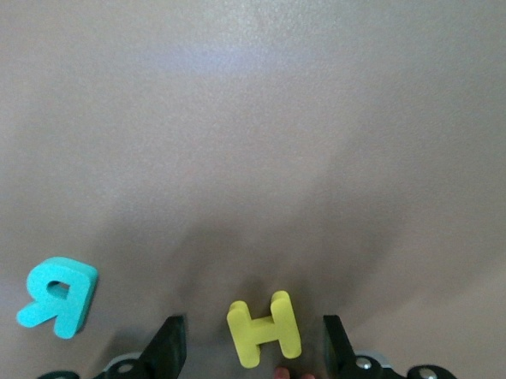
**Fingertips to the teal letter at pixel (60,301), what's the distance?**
88 mm

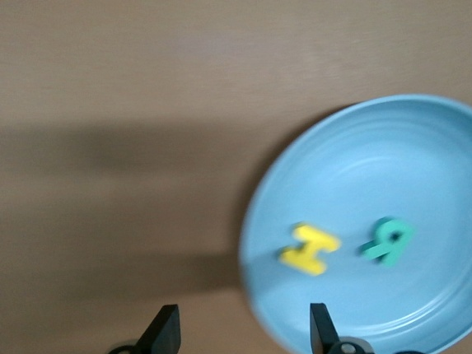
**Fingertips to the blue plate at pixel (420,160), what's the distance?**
154 mm

